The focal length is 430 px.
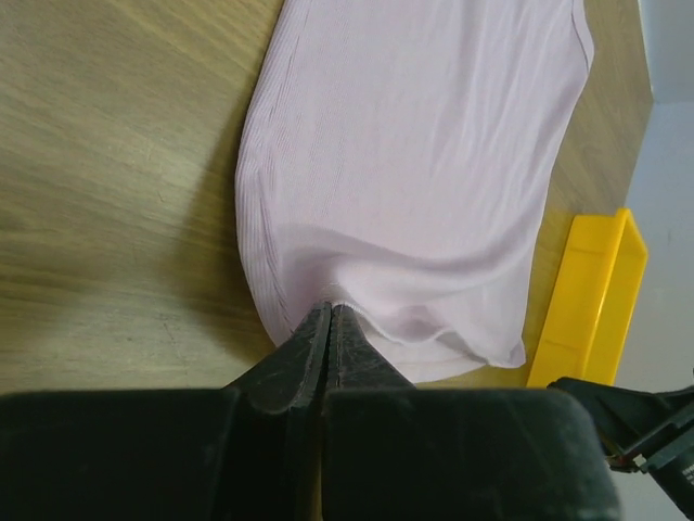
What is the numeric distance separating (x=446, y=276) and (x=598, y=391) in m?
0.211

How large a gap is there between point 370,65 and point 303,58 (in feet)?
0.164

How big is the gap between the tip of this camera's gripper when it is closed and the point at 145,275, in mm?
81

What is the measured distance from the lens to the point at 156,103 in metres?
0.161

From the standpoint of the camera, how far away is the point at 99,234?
156mm

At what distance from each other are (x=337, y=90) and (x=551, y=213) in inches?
14.47

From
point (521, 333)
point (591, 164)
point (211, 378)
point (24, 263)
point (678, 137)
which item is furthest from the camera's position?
point (678, 137)

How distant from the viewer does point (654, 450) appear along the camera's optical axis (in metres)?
0.372

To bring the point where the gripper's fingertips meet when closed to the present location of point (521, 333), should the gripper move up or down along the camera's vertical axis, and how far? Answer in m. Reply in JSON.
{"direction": "down", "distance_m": 0.057}

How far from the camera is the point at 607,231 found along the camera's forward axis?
1.705ft

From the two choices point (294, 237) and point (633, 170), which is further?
point (633, 170)

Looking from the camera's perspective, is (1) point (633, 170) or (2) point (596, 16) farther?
(1) point (633, 170)

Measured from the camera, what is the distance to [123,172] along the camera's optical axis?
0.516ft

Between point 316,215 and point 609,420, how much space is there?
0.350m

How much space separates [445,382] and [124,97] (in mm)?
330

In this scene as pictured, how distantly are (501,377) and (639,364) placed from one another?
423 mm

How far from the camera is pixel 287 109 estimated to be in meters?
0.202

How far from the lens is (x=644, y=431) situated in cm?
37.8

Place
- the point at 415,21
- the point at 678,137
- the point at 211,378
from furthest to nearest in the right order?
the point at 678,137 > the point at 415,21 > the point at 211,378

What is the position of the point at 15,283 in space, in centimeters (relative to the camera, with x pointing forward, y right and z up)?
(14.0, -11.2, -0.6)

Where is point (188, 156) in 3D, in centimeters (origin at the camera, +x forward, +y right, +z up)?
(17.4, -6.7, 4.5)

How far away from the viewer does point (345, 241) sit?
250mm

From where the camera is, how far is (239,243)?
0.194m

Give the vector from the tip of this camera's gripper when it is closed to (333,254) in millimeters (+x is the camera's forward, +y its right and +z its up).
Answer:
(93, -4, 23)

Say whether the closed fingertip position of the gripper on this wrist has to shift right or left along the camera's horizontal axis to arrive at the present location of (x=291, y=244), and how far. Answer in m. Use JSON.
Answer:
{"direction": "left", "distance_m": 0.024}

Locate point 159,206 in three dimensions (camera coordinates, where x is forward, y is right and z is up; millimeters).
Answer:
(170, -76, 24)
